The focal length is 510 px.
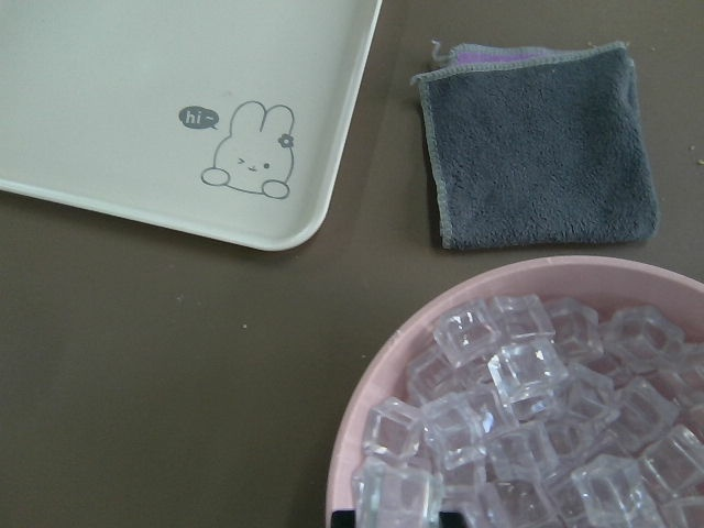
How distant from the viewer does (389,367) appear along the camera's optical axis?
219mm

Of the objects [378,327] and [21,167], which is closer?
[378,327]

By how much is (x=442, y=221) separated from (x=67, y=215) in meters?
0.247

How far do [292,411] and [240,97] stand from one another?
0.209 m

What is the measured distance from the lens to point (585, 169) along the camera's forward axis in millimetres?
300

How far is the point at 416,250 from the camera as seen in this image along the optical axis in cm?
31.1

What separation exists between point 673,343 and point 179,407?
0.264 meters

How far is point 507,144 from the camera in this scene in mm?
309

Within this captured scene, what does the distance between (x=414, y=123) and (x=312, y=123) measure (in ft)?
0.217

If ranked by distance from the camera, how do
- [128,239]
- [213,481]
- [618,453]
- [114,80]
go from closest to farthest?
[618,453], [213,481], [128,239], [114,80]

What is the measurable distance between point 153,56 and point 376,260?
0.710 feet

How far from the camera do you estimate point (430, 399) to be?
0.237 metres

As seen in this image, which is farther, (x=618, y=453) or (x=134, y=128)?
(x=134, y=128)

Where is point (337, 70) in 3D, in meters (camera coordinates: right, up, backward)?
(-0.011, 0.128, -0.340)

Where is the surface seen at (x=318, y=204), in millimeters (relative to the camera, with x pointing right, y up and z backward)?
(-22, 36, -317)

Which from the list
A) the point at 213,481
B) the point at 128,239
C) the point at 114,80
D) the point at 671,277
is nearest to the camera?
the point at 671,277

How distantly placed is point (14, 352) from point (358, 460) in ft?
0.805

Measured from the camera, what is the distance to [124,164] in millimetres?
343

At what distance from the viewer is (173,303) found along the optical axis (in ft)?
1.051

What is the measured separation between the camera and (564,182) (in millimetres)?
300

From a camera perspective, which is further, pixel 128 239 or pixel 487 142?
pixel 128 239

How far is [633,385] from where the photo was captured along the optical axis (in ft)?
0.753

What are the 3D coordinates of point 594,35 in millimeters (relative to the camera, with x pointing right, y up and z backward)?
(155, 146, -327)
